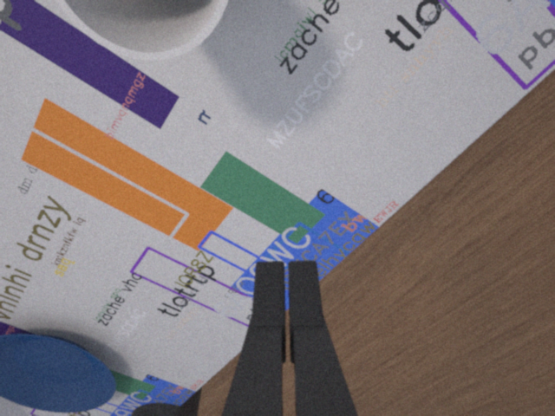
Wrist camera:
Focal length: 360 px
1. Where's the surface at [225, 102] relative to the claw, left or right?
left
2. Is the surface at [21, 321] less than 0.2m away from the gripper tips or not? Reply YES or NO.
NO
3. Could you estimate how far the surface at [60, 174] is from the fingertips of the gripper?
0.257m
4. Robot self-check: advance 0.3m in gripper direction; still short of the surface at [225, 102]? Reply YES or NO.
NO
